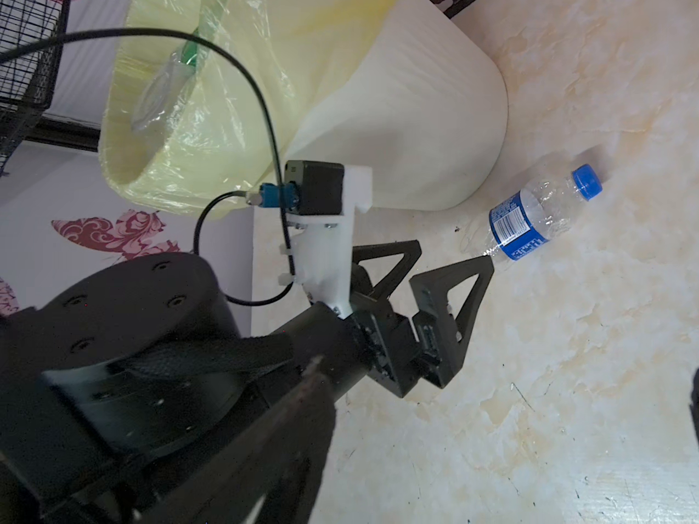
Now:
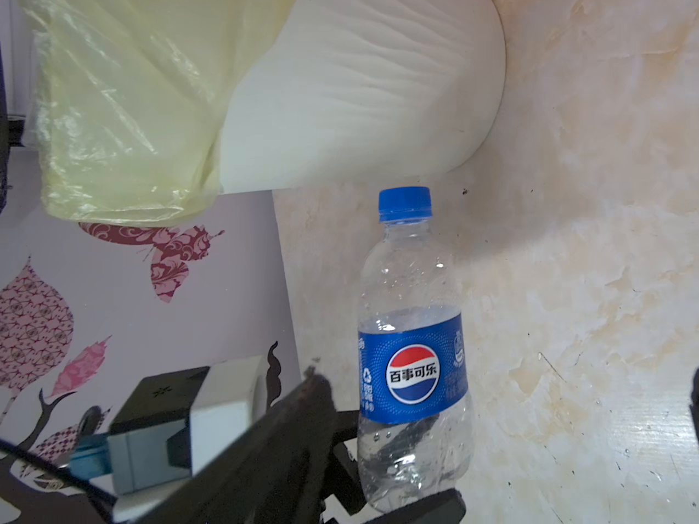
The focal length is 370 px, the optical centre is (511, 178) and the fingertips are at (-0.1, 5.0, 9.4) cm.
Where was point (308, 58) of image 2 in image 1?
[365, 96]
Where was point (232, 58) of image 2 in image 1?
[316, 89]
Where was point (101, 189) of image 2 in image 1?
[191, 173]
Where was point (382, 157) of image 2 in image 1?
[402, 184]
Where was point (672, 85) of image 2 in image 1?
[641, 157]
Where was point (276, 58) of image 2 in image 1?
[344, 93]
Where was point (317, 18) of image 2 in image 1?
[378, 68]
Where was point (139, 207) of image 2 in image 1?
[202, 195]
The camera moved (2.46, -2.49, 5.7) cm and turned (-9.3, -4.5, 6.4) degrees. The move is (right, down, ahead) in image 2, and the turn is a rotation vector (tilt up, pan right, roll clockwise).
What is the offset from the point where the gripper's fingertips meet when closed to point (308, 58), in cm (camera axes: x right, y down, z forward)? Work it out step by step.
Same point in image 1: (365, 96)
Lens distortion: small
Without the rotation = (365, 96) rotated by (9.3, 4.5, -6.4) degrees = (380, 49)
Disparity in x = 380 − 308 = 72 px
Pixels from centre = 380 − 511 = -131 px
Depth = (focal length × move right − pixels from centre × move ahead) / disparity = (370 × 2.46 − (-131) × 5.7) / 72 = (910.2 − (-746.7)) / 72 = 1656.9 / 72 = 23.0 cm
Right of the camera ≈ -12.6 cm
Down from the camera ≈ -7.0 cm
From the fingertips = (right, down, depth) − fingertips = (-12.6, -7.0, 23.0) − (-0.1, 5.0, 9.4) = (-12.5, -12.0, 13.6) cm
Is that point where the fingertips would close? no
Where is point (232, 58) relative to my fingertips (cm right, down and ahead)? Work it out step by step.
Same point in image 1: (316, 89)
Lens distortion: small
Without the rotation = (316, 89) rotated by (9.3, 4.5, -6.4) degrees = (331, 49)
Disparity in x = 331 − 232 = 99 px
Pixels from centre = 331 − 511 = -180 px
Depth = (focal length × move right − pixels from centre × move ahead) / disparity = (370 × 2.46 − (-180) × 5.7) / 99 = (910.2 − (-1026)) / 99 = 1936.2 / 99 = 19.6 cm
Right of the camera ≈ -14.8 cm
Down from the camera ≈ -5.9 cm
From the fingertips = (right, down, depth) − fingertips = (-14.8, -5.9, 19.6) − (-0.1, 5.0, 9.4) = (-14.7, -10.9, 10.2) cm
Is that point where the fingertips would close? no
